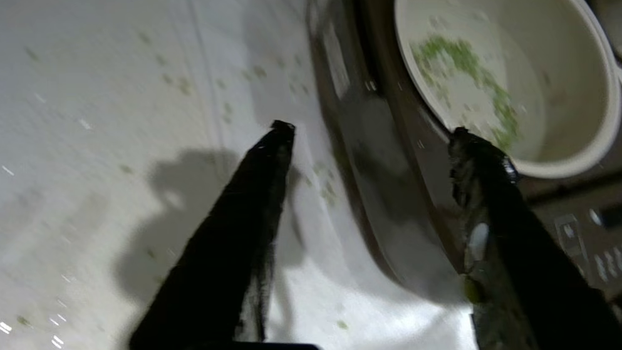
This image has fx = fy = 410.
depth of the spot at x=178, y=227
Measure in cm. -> 37.0
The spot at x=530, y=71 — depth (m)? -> 0.437
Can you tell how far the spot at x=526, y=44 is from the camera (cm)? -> 43.6
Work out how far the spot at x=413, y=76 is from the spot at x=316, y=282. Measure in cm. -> 21.8
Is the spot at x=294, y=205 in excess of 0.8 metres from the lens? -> No.
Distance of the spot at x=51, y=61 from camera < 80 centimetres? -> Yes.
